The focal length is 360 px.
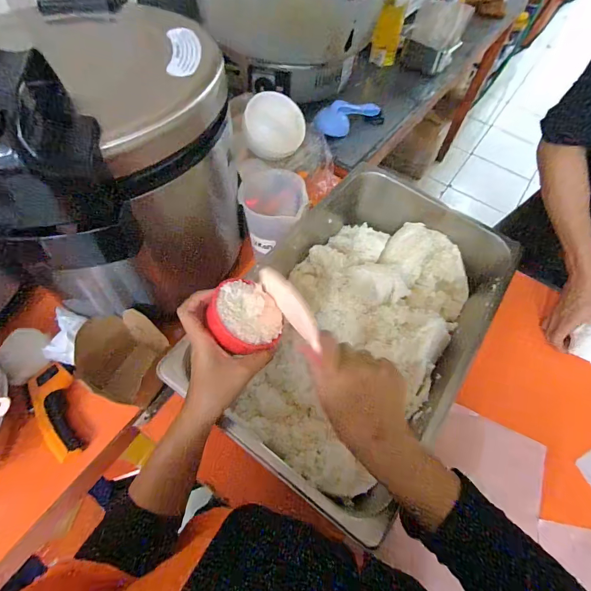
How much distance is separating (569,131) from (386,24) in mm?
708

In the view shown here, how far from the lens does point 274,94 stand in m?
0.73

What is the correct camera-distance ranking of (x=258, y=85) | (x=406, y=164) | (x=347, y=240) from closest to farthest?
(x=347, y=240), (x=258, y=85), (x=406, y=164)

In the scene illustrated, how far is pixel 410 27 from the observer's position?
111.2cm

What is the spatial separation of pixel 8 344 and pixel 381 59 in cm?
124.1

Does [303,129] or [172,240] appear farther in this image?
[303,129]

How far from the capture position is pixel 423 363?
0.51 m

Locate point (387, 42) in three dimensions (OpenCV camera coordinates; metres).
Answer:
(0.284, -0.782, 1.104)

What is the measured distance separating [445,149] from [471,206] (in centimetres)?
37.7

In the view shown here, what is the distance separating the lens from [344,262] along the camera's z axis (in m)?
0.62

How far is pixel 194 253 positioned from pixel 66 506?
410 millimetres

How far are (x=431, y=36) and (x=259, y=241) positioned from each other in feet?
3.11

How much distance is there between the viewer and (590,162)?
638mm

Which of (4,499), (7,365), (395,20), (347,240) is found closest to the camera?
(4,499)

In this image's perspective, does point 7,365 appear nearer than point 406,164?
Yes

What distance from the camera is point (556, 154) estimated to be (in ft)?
2.09

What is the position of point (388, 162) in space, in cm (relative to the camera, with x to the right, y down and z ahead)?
(53.1, -75.6, 204.3)

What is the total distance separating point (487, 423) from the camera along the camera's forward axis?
23.48 inches

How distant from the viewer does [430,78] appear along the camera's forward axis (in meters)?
1.13

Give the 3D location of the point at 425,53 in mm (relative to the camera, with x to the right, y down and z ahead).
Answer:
(399, -742, 1097)

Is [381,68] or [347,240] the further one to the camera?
[381,68]

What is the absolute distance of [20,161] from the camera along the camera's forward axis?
0.30 metres

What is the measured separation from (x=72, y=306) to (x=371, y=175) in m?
0.57
